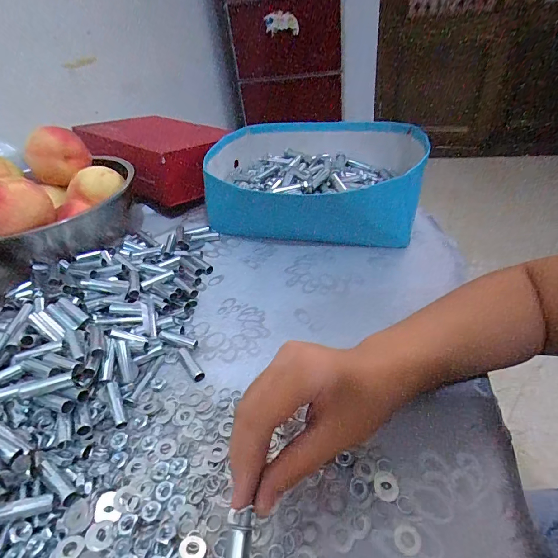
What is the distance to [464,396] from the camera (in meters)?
0.298

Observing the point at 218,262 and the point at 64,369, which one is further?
the point at 218,262

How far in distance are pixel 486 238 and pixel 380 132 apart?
0.728 ft

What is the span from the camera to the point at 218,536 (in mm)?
238

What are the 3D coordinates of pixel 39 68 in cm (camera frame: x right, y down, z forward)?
(-64.8, -57.0, 97.7)

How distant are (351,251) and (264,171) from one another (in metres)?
0.180

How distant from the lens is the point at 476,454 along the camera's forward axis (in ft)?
0.860

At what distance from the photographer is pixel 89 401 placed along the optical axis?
315 millimetres

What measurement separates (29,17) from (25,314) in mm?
899

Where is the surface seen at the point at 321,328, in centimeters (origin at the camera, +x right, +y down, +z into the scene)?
(4.3, 5.1, 36.6)

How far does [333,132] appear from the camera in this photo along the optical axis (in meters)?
0.591

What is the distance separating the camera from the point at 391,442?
0.274 metres

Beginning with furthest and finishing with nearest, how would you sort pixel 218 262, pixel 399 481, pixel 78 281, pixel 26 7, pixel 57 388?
pixel 26 7 > pixel 218 262 > pixel 78 281 > pixel 57 388 > pixel 399 481

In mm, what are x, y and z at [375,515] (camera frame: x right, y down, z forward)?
(64, 155, 238)

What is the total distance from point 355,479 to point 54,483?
0.216 metres

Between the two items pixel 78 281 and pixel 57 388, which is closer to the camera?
pixel 57 388

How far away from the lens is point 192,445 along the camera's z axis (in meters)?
0.286

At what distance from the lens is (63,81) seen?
1.002 meters

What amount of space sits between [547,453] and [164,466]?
44.31 inches

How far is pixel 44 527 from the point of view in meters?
0.246

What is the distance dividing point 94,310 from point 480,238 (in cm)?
48.8

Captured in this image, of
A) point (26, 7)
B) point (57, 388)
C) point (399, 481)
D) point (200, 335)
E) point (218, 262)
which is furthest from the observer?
point (26, 7)

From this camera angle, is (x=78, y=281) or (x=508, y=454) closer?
(x=508, y=454)
